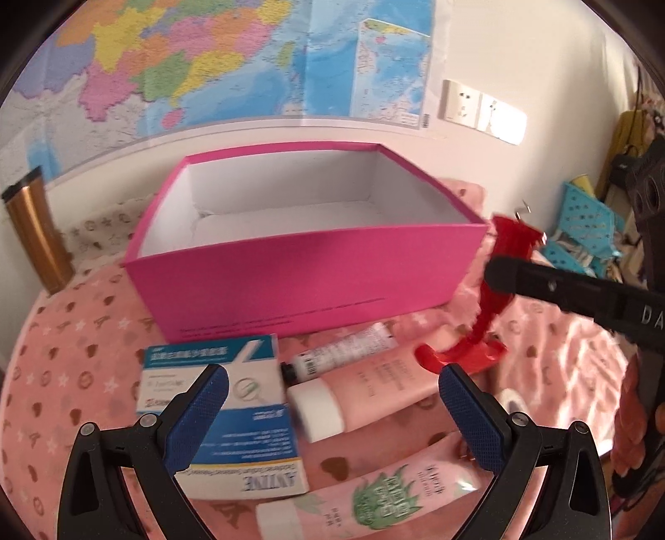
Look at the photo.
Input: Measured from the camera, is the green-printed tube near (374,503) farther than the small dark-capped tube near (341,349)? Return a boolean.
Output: false
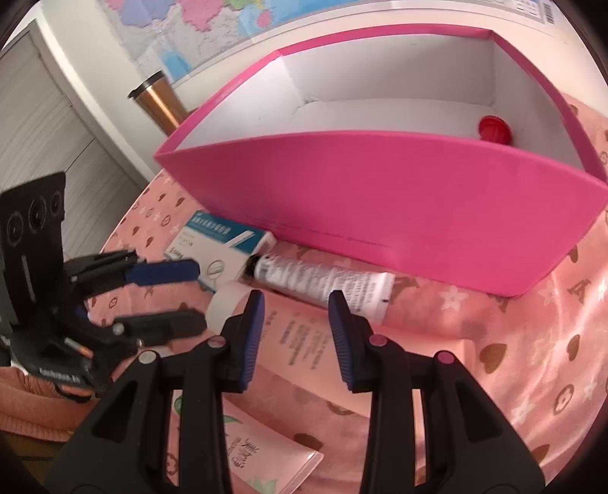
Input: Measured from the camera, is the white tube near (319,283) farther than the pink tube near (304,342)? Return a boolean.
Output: true
